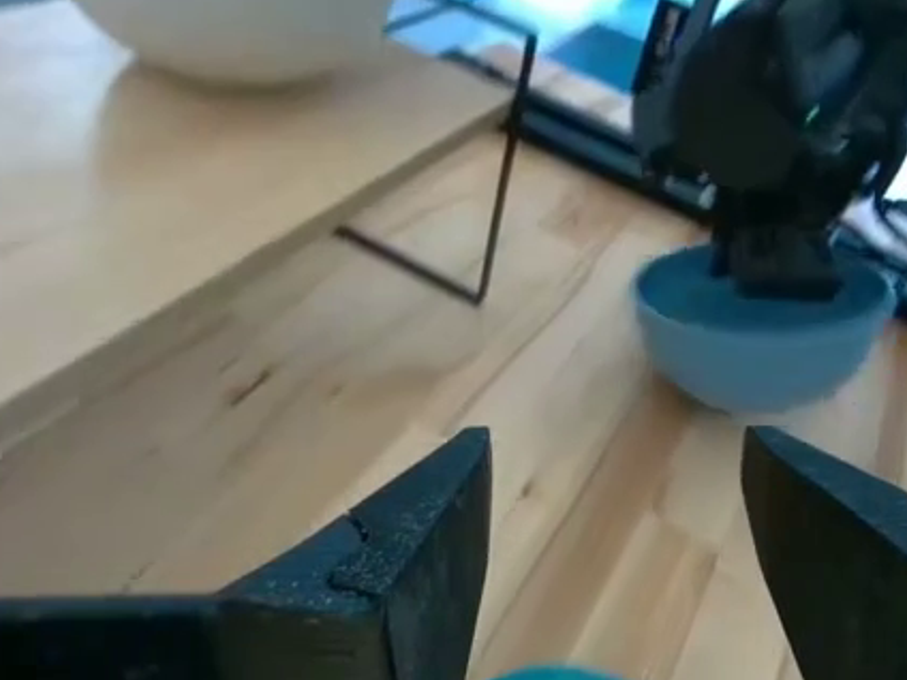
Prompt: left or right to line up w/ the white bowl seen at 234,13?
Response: left

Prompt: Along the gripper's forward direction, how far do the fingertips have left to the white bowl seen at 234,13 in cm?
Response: 18.1 cm

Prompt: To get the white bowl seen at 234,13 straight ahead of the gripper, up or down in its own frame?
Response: up

